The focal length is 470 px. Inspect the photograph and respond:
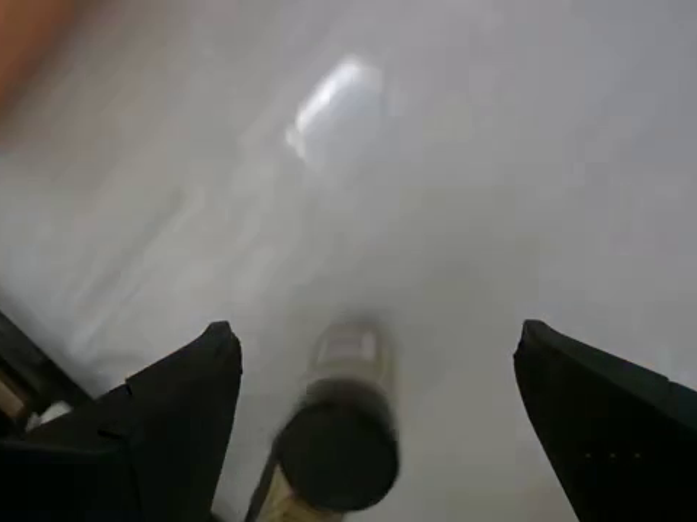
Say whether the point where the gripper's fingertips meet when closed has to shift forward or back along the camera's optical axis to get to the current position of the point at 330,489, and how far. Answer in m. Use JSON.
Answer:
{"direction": "forward", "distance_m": 0.062}

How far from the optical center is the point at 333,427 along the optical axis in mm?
169

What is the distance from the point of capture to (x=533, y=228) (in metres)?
0.256

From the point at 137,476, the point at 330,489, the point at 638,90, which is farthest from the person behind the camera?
the point at 638,90

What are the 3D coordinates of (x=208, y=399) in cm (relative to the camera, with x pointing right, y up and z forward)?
(-2.5, -2.5, 8.2)

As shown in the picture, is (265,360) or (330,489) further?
(265,360)

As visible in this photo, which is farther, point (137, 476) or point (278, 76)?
point (278, 76)

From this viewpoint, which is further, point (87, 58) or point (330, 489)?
point (87, 58)

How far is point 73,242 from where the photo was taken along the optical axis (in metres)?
0.276

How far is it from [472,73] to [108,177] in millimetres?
210

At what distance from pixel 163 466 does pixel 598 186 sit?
251 mm

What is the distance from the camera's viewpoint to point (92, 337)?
28.7 cm

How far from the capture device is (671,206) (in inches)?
9.80

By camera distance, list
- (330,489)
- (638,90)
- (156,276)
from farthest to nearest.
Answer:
(156,276) > (638,90) > (330,489)

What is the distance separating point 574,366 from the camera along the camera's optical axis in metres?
0.083

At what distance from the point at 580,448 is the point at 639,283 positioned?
0.212m

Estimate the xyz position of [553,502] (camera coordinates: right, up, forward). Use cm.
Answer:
(12.5, -14.7, 28.6)

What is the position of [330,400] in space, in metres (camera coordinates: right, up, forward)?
(-0.007, -0.053, 0.176)

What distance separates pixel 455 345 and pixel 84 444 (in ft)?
0.776

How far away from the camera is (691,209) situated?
24.9 cm

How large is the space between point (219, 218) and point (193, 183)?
24 millimetres

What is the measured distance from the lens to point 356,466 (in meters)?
0.170

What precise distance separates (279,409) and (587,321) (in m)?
0.185

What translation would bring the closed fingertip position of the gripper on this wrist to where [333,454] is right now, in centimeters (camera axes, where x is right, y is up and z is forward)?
(-1.2, -5.1, 6.1)

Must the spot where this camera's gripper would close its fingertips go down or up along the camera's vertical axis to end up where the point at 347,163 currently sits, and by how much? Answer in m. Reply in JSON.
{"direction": "up", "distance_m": 0.073}

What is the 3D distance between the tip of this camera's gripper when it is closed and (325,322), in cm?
16.6

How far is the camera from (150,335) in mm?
283
